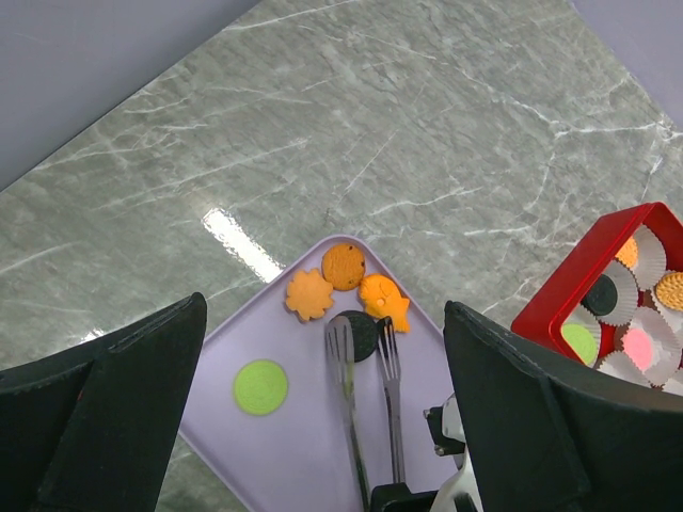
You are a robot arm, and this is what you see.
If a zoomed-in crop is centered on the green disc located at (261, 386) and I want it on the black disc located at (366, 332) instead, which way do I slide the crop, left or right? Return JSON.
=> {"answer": "right"}
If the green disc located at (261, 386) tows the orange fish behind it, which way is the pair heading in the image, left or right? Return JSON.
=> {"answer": "left"}
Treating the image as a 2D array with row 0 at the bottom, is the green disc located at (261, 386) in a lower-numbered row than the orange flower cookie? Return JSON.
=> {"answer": "yes"}
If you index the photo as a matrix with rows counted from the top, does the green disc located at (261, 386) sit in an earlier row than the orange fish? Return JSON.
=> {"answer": "no"}
